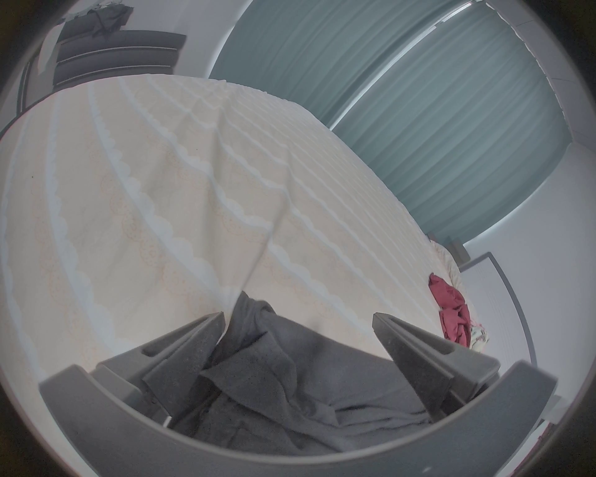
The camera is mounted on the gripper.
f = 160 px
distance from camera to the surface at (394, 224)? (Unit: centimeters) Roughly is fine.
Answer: 55 centimeters
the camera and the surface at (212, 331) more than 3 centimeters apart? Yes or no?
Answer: yes
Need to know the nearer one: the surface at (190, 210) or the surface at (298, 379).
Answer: the surface at (298, 379)
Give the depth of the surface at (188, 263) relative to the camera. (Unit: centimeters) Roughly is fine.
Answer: 11 centimeters
